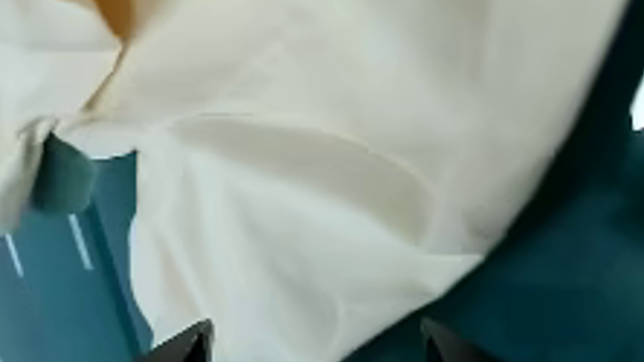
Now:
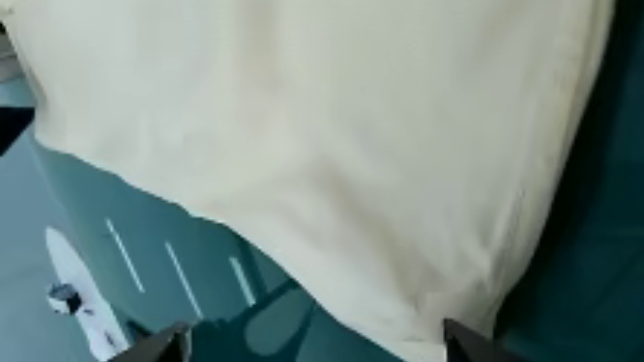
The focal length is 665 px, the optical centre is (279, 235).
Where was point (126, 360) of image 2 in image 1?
on the gripper
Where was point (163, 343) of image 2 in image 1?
on the gripper
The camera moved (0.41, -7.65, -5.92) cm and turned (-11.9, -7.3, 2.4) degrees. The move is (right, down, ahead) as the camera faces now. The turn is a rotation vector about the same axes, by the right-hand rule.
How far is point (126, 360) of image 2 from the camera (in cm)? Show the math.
Match in image 1: it moves with the camera, so can't triangulate
Depth ≈ 14.1 cm
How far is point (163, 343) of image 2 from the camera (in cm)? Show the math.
Match in image 1: it moves with the camera, so can't triangulate
Depth ≈ 15.1 cm
